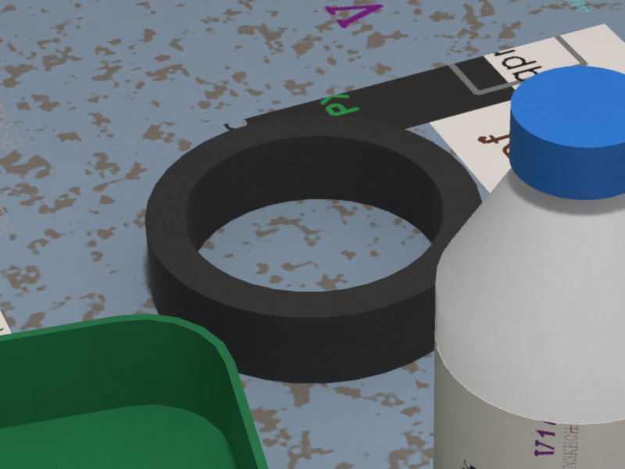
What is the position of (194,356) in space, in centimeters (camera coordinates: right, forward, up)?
(-3.2, 56.8, -3.3)

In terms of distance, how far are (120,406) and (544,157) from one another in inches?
7.71

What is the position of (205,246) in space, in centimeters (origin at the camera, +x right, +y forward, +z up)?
(-3.2, 64.6, -0.4)

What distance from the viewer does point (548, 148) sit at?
0.425 m

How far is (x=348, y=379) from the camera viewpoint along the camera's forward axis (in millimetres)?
595

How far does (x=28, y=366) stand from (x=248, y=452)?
71 millimetres

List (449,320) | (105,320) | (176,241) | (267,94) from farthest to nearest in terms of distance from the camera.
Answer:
(267,94) > (176,241) > (105,320) > (449,320)

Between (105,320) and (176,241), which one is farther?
(176,241)

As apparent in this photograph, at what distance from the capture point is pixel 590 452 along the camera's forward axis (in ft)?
1.483

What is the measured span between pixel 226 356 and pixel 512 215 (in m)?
0.134

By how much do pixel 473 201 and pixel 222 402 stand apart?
0.105 metres

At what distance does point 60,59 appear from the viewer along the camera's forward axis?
0.733 metres

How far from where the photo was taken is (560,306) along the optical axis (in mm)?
437

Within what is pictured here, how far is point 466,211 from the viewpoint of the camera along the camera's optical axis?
0.617 meters

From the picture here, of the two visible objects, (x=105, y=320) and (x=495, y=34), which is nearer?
(x=105, y=320)

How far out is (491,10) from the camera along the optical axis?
75.1 cm

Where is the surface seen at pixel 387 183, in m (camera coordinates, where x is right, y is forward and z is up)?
(0.023, 0.651, 0.016)

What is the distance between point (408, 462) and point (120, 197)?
15.0 centimetres

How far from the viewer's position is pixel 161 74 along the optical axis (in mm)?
723

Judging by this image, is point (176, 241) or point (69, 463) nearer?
point (69, 463)

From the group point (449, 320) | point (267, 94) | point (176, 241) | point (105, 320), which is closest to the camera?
point (449, 320)

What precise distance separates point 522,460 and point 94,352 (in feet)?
0.508

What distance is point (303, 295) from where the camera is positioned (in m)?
0.588
